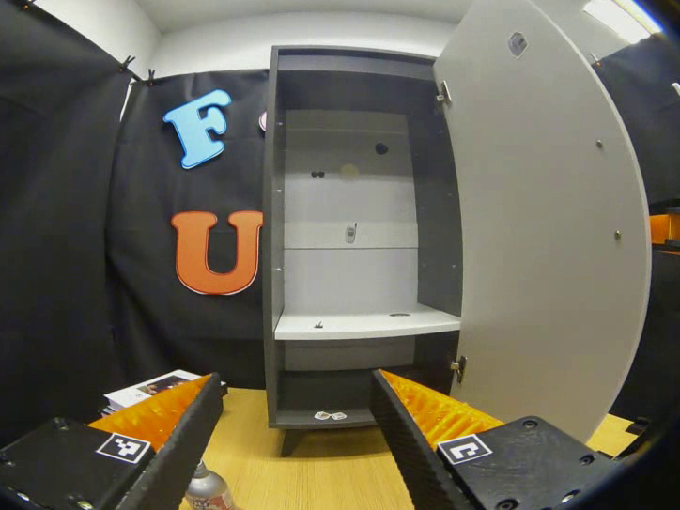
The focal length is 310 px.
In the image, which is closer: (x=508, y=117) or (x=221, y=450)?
(x=508, y=117)

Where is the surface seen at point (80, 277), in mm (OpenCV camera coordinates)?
(-803, 91, 678)

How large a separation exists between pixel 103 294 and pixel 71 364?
305mm

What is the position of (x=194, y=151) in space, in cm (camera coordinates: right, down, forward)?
(-51.4, -42.4, 93.0)

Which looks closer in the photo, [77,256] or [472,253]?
[472,253]

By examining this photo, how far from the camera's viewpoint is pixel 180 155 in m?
0.920

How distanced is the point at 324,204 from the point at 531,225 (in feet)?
1.743

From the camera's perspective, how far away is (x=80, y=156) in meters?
0.654

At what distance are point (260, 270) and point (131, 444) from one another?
0.880 meters

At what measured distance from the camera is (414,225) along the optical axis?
2.636 feet

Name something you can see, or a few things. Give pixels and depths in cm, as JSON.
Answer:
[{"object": "grey cabinet", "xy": [364, 233], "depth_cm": 78.2}]

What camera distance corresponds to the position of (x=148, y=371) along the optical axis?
2.719 ft

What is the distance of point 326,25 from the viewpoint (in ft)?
4.385

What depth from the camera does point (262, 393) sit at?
83.7 centimetres

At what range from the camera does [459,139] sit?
50.9 cm

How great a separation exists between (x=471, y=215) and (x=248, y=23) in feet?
6.374

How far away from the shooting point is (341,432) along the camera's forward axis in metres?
0.622

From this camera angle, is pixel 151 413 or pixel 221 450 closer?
pixel 151 413
